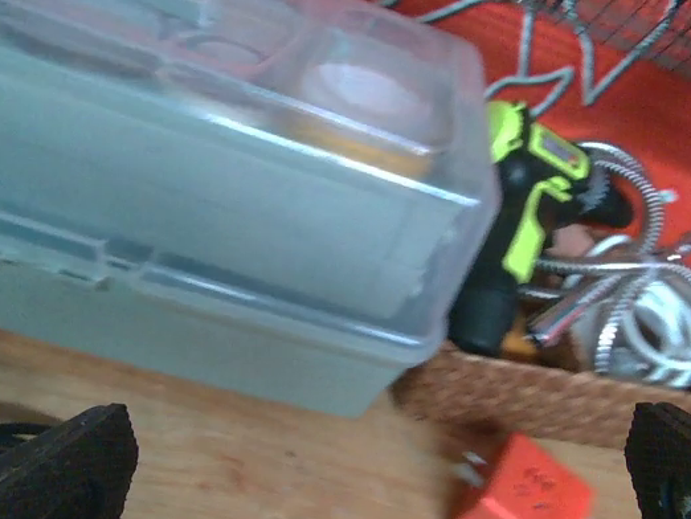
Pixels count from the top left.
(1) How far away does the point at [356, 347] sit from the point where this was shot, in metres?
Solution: Looks like 0.280 metres.
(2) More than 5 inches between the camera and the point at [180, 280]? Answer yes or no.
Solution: Yes.
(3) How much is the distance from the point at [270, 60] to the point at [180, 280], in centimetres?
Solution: About 11.8 centimetres, straight-line.
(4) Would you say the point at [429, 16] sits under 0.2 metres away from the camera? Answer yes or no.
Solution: No.
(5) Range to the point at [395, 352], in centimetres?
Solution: Looks like 28.2 centimetres.
